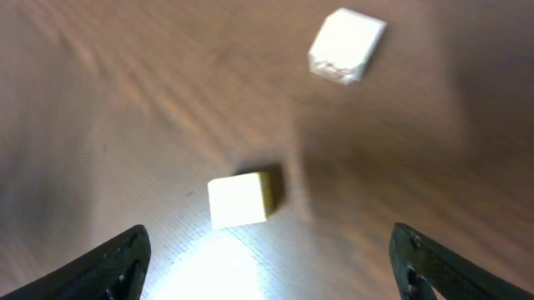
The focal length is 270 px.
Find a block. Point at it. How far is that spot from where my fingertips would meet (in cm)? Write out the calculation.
Where the fingertips would meet: pixel (263, 248), depth ~ 9.5 cm
Block: pixel (351, 30), depth ~ 16.4 cm
Ahead = object depth - fingertip depth = 16.4 - 9.5 = 6.9 cm
Right of the fingertips ~ 5.3 cm
Down from the fingertips ~ -10.7 cm
Total distance = sqrt(ahead**2 + right**2 + down**2) = sqrt(6.9**2 + 5.3**2 + (-10.7)**2) = 13.8 cm
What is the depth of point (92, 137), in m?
0.23
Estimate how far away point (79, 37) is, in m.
0.25
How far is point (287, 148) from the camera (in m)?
0.19
